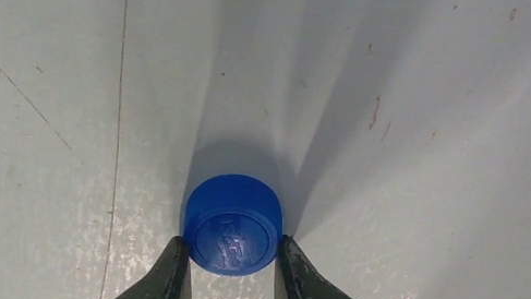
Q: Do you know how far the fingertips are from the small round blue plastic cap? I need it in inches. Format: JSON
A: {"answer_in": 0.7}
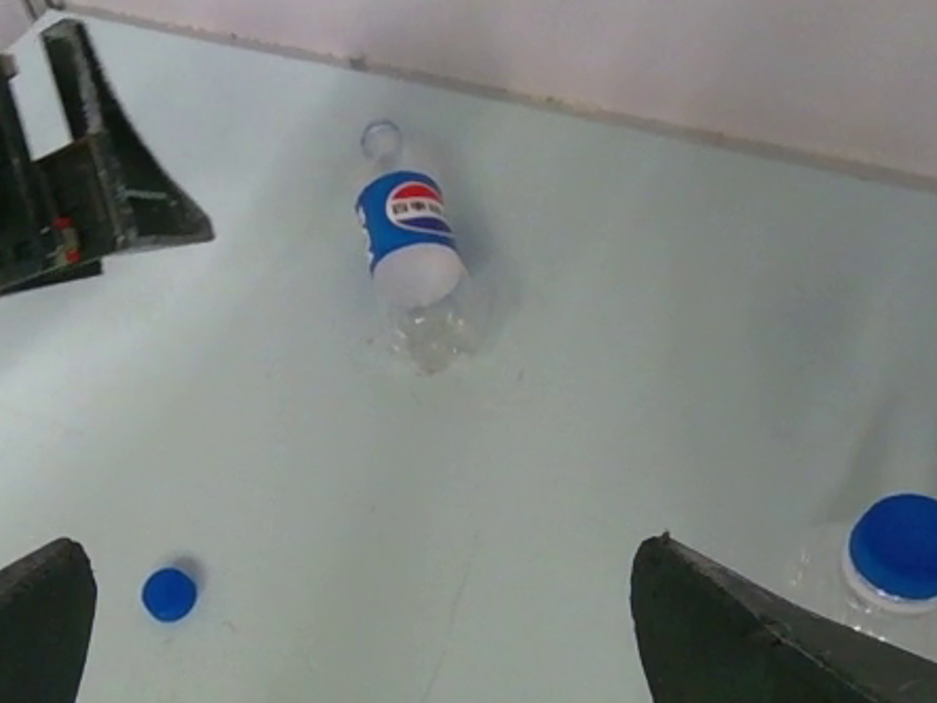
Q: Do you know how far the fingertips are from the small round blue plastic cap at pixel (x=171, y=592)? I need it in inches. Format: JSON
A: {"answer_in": 15.9}
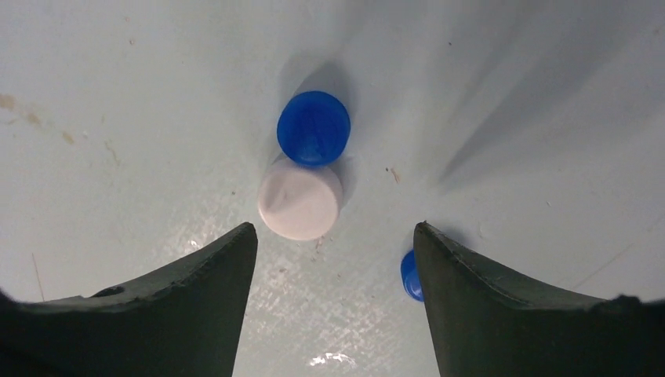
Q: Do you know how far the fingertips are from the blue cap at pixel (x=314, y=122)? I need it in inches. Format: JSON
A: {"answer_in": 1.9}
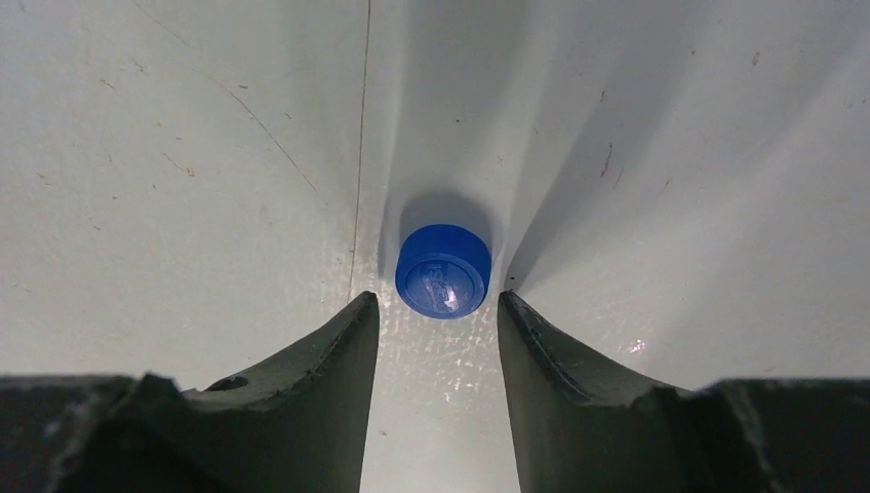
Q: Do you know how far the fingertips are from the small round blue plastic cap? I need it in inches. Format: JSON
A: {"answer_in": 1.0}
